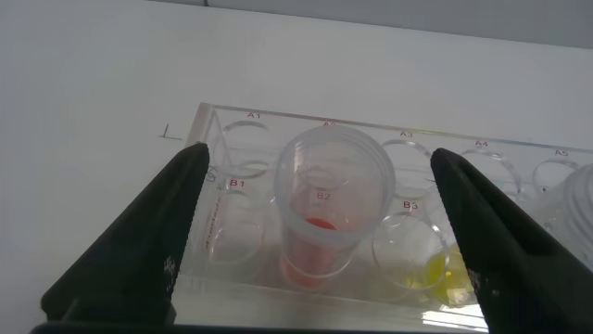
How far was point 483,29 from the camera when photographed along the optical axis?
281 mm

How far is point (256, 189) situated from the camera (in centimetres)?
19.5

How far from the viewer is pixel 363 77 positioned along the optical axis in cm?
25.9

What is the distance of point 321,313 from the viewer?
16.8cm

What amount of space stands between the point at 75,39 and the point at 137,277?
30.1 cm

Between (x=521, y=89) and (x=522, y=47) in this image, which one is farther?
(x=522, y=47)

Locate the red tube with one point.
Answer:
[330, 200]

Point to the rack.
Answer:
(372, 269)

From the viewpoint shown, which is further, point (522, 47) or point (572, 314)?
point (522, 47)

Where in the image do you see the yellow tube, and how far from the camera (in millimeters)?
(455, 278), 154 millimeters

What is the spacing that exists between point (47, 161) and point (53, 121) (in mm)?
38

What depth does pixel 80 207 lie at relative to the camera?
0.643 feet

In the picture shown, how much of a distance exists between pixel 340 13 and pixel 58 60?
25.7cm

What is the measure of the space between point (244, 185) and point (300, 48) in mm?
150

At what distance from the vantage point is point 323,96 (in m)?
0.247

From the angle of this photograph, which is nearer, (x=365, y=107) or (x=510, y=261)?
(x=510, y=261)

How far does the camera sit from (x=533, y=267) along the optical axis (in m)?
0.072

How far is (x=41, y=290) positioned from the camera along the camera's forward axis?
0.561ft

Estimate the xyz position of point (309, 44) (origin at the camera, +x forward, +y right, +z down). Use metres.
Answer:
(0.278, 0.014, -0.116)

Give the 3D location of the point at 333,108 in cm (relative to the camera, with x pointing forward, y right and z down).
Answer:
(24.2, 3.1, -5.0)
